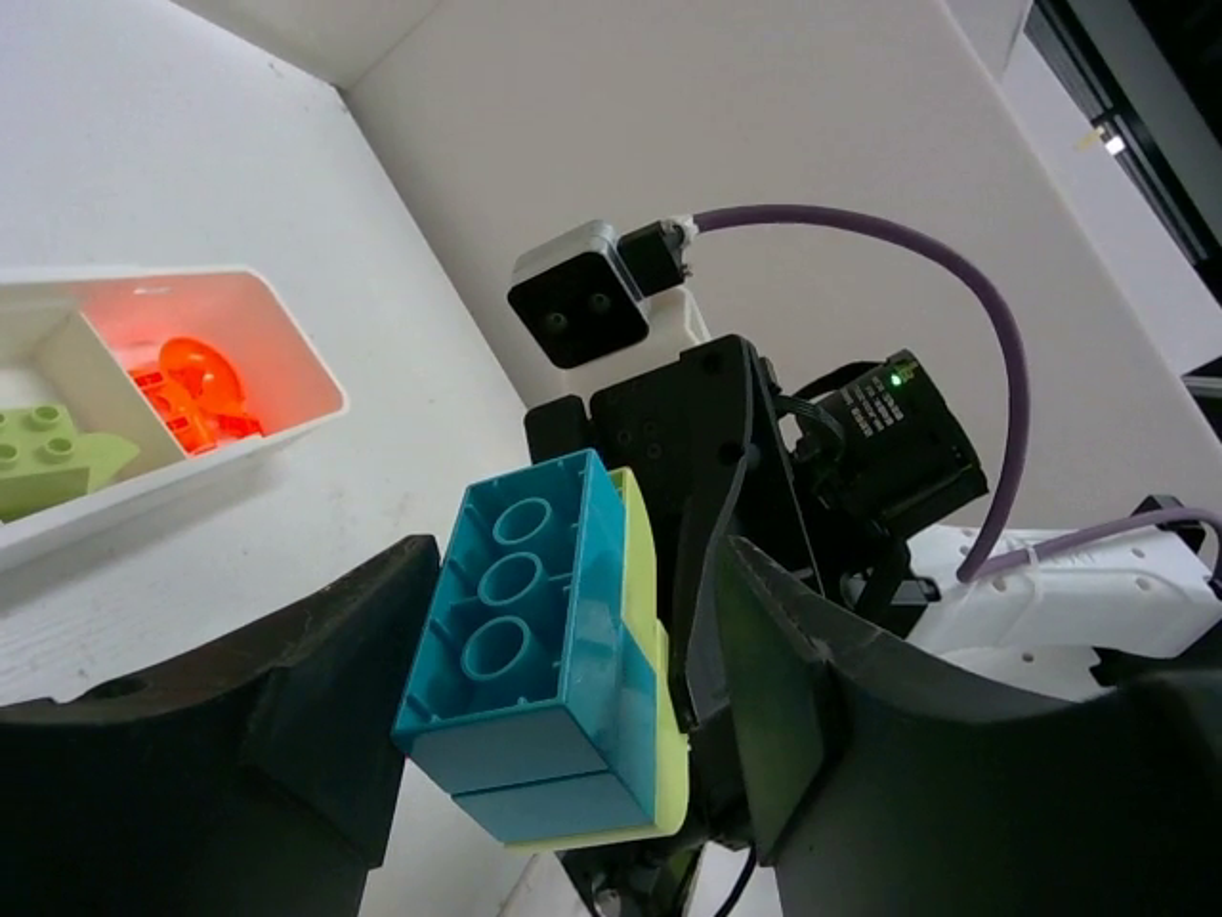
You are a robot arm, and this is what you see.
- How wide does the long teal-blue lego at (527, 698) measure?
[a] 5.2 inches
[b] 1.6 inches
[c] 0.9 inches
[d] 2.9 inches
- b
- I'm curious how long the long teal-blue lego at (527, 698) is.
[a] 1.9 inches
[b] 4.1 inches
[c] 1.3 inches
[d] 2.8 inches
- d
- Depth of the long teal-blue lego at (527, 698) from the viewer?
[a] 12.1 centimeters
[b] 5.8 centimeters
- a
